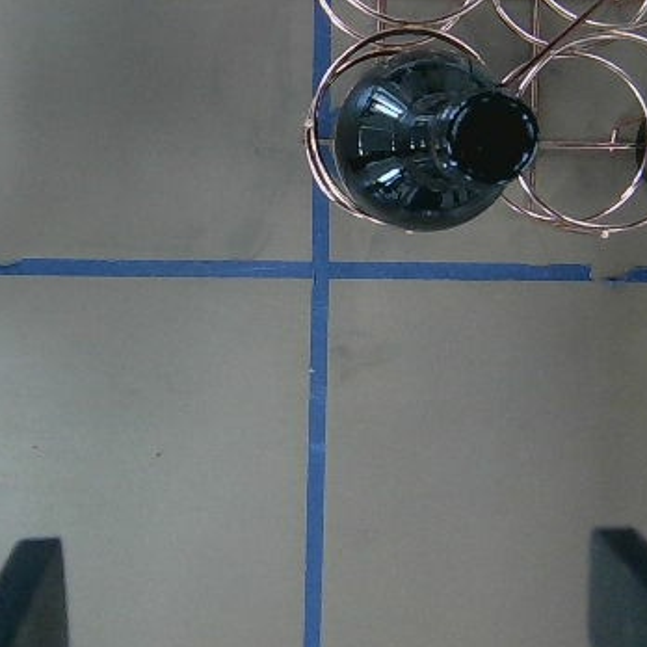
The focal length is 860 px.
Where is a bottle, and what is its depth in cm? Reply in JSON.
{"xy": [432, 142], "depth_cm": 25.2}
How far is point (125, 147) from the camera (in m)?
0.49
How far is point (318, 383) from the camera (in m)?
0.50
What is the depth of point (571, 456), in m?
0.50
